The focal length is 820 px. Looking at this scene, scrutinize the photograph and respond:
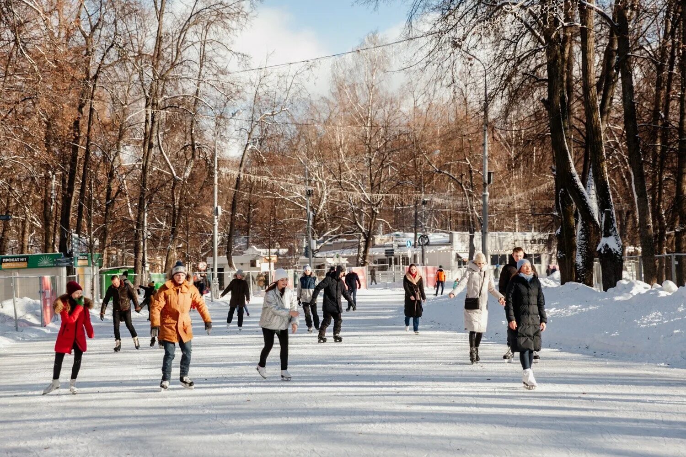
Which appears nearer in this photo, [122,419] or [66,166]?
[122,419]

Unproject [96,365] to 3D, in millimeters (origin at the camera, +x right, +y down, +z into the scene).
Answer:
(-4081, 2266, 13578)

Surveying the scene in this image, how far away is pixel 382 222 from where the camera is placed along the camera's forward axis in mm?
65688

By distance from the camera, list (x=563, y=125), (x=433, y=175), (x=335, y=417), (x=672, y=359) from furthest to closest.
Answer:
(x=433, y=175) > (x=563, y=125) > (x=672, y=359) > (x=335, y=417)

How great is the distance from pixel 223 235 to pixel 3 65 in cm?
5207

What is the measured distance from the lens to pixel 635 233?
37875 mm

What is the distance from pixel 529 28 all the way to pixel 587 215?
5.54 meters

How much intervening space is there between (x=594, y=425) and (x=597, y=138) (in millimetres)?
13989

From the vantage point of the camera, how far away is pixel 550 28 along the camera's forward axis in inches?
760

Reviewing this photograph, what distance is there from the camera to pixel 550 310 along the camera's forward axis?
18.4m

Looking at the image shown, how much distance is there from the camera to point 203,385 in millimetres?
10516

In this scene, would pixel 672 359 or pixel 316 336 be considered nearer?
pixel 672 359

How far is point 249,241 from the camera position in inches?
2876

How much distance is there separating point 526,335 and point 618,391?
123 centimetres

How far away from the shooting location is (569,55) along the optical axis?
74.6ft

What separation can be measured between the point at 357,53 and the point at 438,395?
4228cm

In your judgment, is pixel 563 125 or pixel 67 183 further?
pixel 67 183

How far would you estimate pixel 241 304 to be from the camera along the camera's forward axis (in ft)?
71.6

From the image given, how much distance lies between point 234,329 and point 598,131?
34.6ft

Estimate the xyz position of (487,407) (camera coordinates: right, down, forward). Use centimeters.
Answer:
(146, 181, 830)

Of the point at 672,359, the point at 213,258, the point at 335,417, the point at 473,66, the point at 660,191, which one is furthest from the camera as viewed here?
the point at 213,258

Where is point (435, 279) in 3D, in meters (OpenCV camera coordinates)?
(6.08, 3.40, 54.19)

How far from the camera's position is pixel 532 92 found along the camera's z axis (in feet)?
79.3
